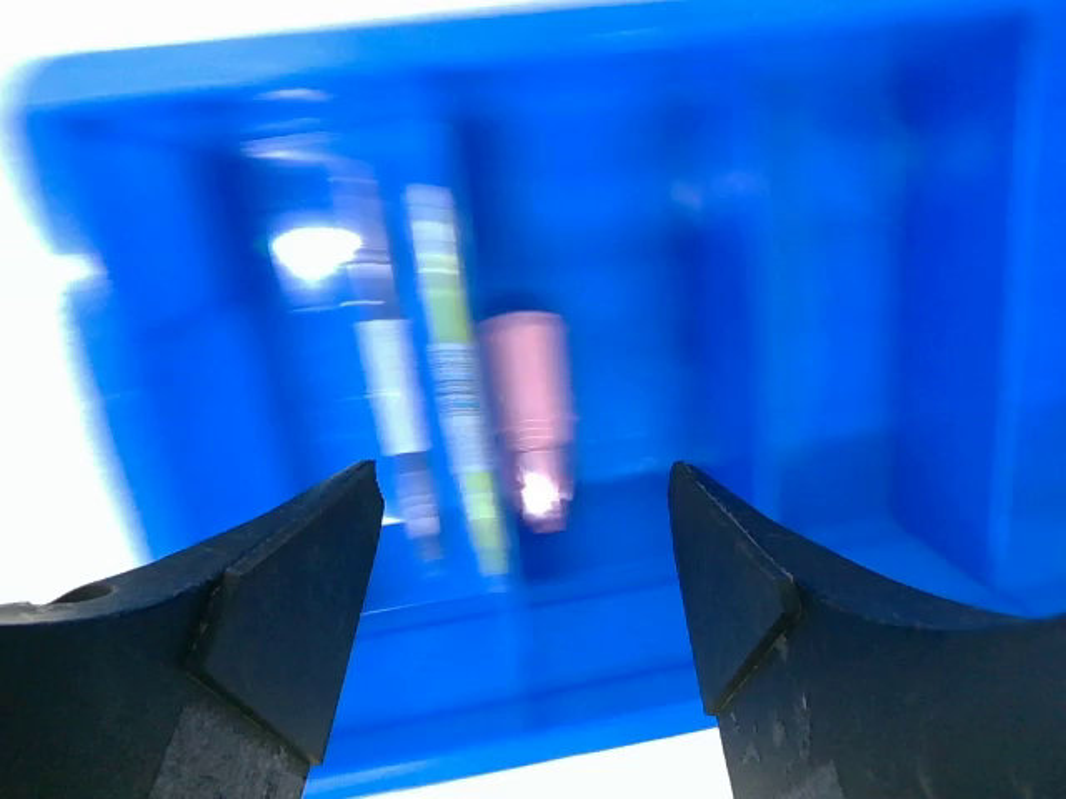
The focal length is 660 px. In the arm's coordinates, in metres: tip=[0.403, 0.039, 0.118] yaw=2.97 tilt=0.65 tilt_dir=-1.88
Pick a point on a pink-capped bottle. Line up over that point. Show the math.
Pink-capped bottle: at (523, 340)
Going straight down, the gripper lands at: (507, 394)
Error right in the image ≈ 0.006 m
Error up in the image ≈ 0.019 m
Image right, in the arm's axes = (cos(yaw), sin(yaw)) = (cos(2.97), sin(2.97)) = (-0.985, 0.171)
Image up, in the arm's axes = (-sin(yaw), cos(yaw)) = (-0.171, -0.985)
Move = error right * image right + error up * image up = 0.006 * (-0.985, 0.171) + 0.019 * (-0.171, -0.985) = (-0.009, -0.018) m
Target = tip + move = (0.403, 0.039) + (-0.009, -0.018) = (0.394, 0.021) m
Distance to move = sqrt((-0.009)^2 + (-0.018)^2) = 0.02012 m
Already lined up (within 0.02 m)? 0.02012 >= 0.02, so no
